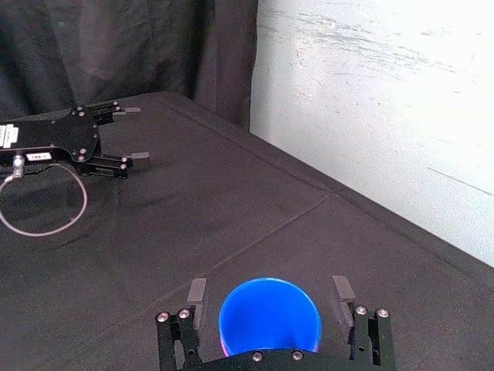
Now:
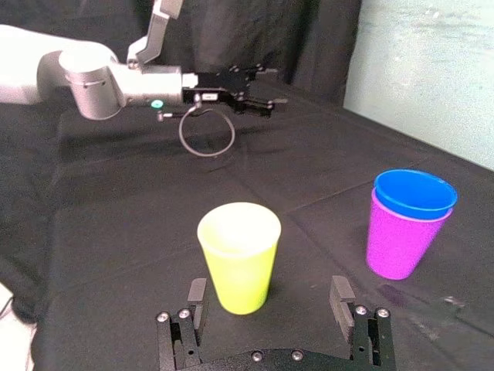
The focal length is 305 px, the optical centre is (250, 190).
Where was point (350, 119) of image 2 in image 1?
[248, 146]
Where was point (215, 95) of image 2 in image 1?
[47, 154]
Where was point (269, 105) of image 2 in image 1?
[123, 164]
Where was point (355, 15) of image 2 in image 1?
[253, 21]
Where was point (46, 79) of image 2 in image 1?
out of view
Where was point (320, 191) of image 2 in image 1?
[199, 264]
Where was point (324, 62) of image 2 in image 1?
[226, 72]
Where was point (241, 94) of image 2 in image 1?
[83, 152]
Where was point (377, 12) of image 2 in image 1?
[277, 17]
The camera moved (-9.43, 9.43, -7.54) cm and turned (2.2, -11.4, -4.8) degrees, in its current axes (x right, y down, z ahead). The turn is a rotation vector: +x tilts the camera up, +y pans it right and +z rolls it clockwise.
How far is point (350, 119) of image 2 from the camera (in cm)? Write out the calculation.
In image 1: (248, 146)
Lens distortion: small
With the camera's turn undone = (248, 146) rotated by (-2.2, 11.4, 4.8) degrees = (313, 160)
Disparity in y = 160 - 119 = 41 px
Pixels from centre = 160 - 190 = -30 px
Depth = (focal length * move down - pixels from centre * move ahead) / disparity = (305 * 9.43 - (-30) * (-7.54)) / 41 = (2876.15 - 226.2) / 41 = 2649.95 / 41 = 64.6 cm
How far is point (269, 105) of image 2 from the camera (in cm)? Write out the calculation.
In image 1: (123, 164)
Lens distortion: small
With the camera's turn undone = (123, 164) rotated by (-2.2, 11.4, 4.8) degrees = (192, 170)
Disparity in x = 192 - 269 = -77 px
Pixels from centre = 192 - 250 = -58 px
Depth = (focal length * move right - pixels from centre * move ahead) / disparity = (305 * (-9.43) - (-58) * (-7.54)) / (-77) = (-2876.15 - 437.32) / (-77) = -3313.47 / (-77) = 43.0 cm
